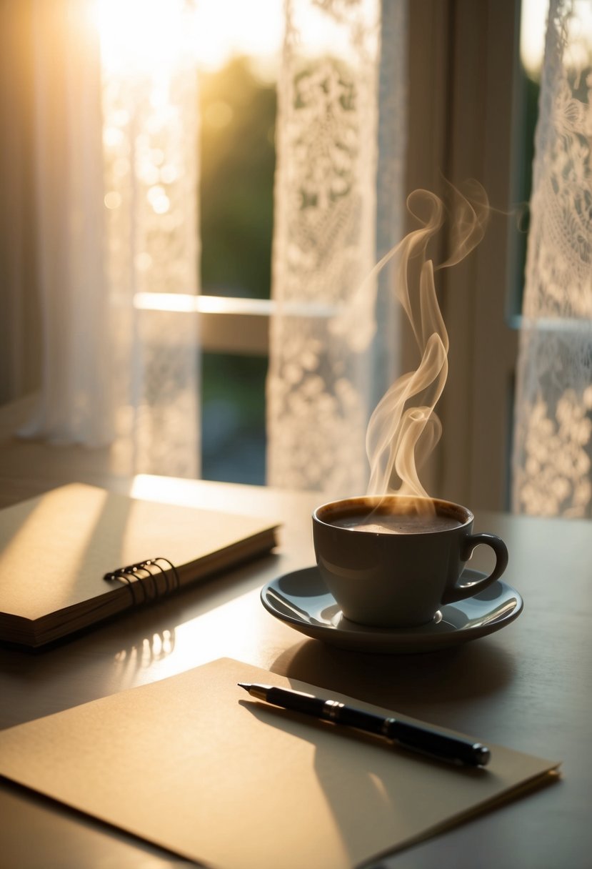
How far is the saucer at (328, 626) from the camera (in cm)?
72.3
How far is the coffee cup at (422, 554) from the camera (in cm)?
69.0
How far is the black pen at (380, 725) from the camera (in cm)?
55.0
